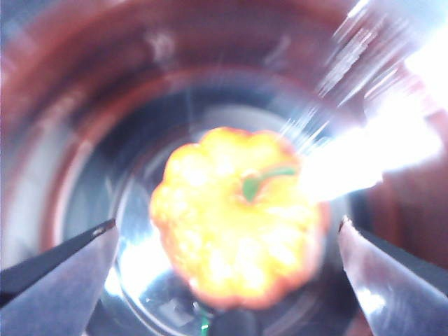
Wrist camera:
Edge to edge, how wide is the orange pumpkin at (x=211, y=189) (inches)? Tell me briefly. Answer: Measured across, the orange pumpkin at (x=211, y=189) comes to 2.6 inches.
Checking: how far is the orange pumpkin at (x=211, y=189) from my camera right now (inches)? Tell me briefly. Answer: The orange pumpkin at (x=211, y=189) is at a depth of 5.2 inches.
